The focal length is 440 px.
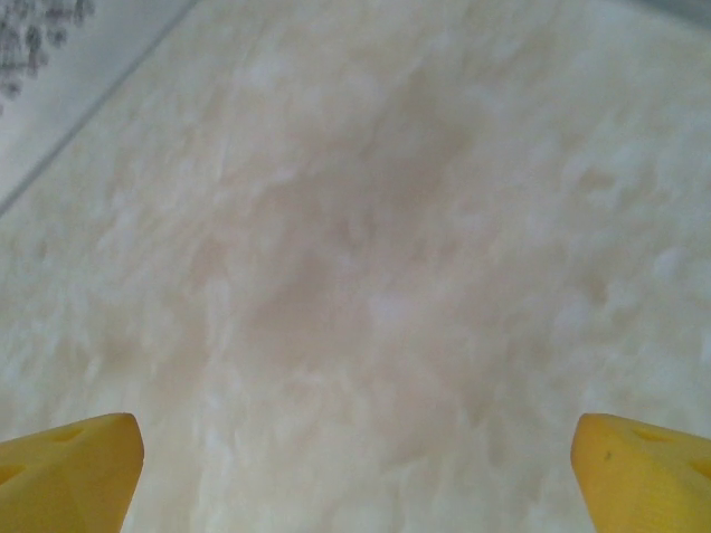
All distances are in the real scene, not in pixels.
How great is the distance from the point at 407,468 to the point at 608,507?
113mm

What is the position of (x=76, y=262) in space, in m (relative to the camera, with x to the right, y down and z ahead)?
(-0.209, -0.003, 0.326)

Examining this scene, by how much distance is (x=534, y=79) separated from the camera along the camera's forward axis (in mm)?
218

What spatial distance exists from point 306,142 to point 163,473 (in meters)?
0.20

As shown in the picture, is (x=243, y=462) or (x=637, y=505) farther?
(x=243, y=462)

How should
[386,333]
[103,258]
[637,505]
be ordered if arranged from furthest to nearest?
1. [103,258]
2. [386,333]
3. [637,505]

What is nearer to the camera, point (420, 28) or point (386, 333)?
point (386, 333)

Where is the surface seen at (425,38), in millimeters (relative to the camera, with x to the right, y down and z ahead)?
(41, -133, 256)

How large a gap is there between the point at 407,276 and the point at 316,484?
4.12 inches

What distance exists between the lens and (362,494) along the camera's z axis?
18.9 centimetres

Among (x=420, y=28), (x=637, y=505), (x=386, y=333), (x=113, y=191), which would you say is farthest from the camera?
(x=113, y=191)

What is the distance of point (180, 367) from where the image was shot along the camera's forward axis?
253mm

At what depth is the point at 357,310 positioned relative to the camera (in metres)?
0.22

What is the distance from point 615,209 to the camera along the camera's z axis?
183 mm

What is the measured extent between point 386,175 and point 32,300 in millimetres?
292

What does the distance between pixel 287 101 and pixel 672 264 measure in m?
0.23

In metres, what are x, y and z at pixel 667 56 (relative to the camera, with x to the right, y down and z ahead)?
(0.139, -0.094, 0.194)

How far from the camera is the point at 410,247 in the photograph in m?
0.22

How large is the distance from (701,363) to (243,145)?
266mm

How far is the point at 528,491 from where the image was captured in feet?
0.54

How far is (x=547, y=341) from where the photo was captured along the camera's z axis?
7.01 inches

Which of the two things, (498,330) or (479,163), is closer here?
(498,330)

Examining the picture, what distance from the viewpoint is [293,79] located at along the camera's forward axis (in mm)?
291
